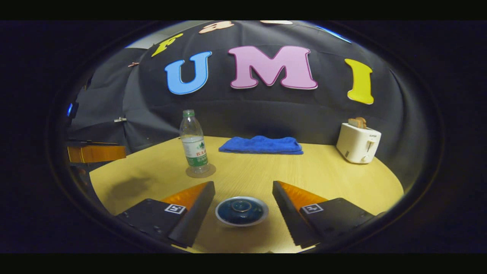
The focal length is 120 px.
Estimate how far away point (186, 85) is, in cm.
54.4
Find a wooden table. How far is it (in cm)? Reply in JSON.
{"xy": [327, 179], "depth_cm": 28.0}
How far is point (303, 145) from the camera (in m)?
0.546
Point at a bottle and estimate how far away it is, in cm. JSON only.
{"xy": [194, 146], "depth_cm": 30.9}
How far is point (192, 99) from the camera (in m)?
0.588
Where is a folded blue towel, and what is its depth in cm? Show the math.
Location: (261, 145)
Edges: (223, 144), (301, 145)
Apparent size = sqrt((301 - 223)**2 + (145 - 144)**2) = 78 px
True size ~ 33.4 cm
Depth = focal length * true size / apparent size = 120 * 33.4 / 78 = 51.4 cm
